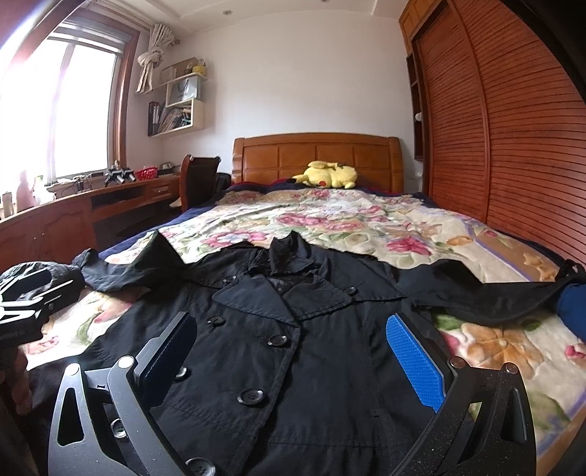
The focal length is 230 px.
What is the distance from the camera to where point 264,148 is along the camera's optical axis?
1.799m

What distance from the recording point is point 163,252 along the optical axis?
0.407m

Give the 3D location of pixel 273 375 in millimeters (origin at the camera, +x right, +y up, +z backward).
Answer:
(-19, -132, -209)

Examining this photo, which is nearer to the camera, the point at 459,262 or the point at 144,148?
the point at 459,262

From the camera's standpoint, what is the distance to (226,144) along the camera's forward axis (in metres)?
1.885

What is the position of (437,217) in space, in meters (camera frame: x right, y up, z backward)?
(0.573, 0.127, -0.749)

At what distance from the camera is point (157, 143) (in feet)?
5.986

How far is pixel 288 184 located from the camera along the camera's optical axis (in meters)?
1.562

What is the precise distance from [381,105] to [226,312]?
6.750ft

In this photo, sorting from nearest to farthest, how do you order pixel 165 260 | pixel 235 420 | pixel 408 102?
pixel 235 420 < pixel 165 260 < pixel 408 102

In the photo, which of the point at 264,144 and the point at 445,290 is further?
the point at 264,144

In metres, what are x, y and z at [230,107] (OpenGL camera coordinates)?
(-0.578, 1.333, -1.751)

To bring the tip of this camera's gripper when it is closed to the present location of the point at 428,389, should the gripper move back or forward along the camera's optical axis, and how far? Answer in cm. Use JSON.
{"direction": "back", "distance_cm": 6.7}

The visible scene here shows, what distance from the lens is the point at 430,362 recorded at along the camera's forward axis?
0.067 meters

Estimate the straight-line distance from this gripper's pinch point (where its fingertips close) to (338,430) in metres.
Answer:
0.124

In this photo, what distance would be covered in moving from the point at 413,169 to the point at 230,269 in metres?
1.923

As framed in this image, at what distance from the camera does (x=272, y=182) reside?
1825mm

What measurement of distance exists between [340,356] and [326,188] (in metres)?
1.474

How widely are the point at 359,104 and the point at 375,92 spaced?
213 millimetres

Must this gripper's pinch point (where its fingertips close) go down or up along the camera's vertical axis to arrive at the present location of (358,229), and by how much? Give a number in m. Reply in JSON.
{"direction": "up", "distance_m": 0.110}

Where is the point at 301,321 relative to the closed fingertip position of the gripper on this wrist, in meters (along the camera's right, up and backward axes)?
(0.013, -0.066, -0.182)

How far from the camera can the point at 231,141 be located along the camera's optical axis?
6.141 feet

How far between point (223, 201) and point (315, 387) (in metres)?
1.433

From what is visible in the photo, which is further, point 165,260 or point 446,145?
point 446,145

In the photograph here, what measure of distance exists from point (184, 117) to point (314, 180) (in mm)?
1370

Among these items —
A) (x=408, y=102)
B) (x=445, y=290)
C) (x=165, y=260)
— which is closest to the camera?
(x=445, y=290)

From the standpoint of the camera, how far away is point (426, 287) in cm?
30.3
